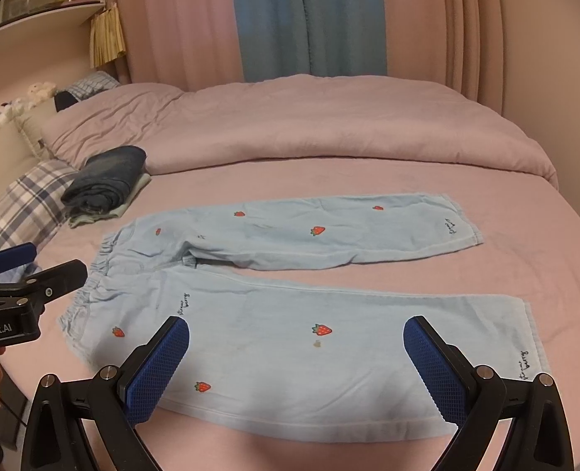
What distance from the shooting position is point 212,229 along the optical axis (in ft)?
1.293

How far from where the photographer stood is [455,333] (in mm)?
211

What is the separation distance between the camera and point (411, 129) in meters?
0.462

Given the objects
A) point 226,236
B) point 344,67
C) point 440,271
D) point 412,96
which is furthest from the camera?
point 344,67

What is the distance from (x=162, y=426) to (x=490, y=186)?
0.642m

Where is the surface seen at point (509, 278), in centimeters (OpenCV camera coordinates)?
(28.8, 5.4, 24.3)

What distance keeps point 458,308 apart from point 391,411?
0.138 meters

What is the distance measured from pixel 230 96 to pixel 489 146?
0.930 metres

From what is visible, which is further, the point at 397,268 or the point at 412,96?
the point at 412,96

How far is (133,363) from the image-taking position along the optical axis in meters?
0.068

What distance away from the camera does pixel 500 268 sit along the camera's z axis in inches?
10.17

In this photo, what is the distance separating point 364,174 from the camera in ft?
1.540

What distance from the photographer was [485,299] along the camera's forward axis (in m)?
0.231

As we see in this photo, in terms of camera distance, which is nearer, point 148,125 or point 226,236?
point 226,236

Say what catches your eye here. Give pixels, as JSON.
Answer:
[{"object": "hem", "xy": [537, 345]}]

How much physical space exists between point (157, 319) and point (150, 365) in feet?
0.780

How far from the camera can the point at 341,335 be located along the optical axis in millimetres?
237

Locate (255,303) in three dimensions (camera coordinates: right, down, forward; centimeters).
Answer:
(-3.9, 7.6, 28.0)
